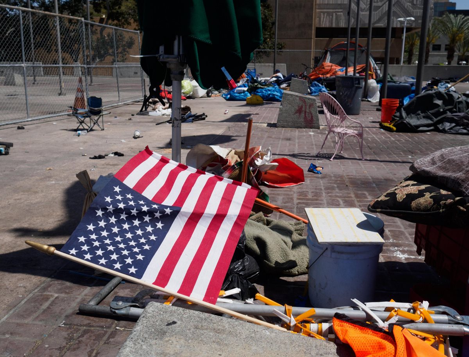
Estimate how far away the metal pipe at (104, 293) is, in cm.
343.2
